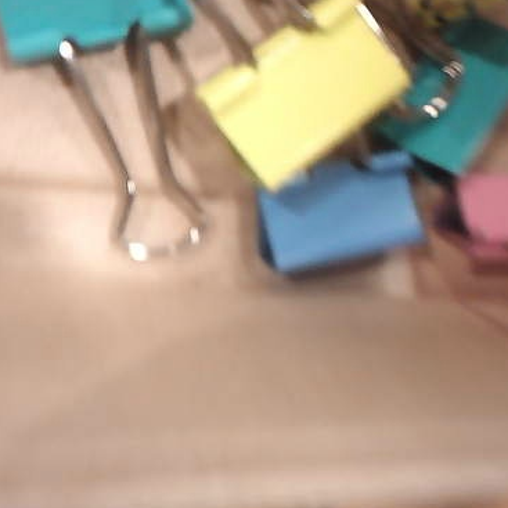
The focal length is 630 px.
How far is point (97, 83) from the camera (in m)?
0.092
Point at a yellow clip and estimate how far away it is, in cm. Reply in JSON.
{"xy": [319, 83], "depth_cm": 8.9}
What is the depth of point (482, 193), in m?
0.107
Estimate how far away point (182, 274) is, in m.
0.098
